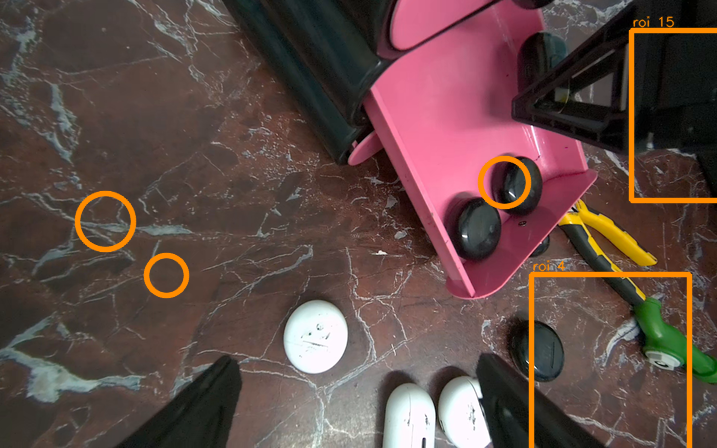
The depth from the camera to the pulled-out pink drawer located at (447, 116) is eight inches.
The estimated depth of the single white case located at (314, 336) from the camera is seven inches.
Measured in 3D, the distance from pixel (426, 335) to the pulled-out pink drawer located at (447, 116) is seven inches.
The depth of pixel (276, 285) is eight inches.
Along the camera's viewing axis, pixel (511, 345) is ten inches out.
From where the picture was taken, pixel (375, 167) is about ten inches away.
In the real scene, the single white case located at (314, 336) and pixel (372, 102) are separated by six inches, point to point.
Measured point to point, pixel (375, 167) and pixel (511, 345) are eight inches apart.
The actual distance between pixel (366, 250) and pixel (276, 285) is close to three inches.
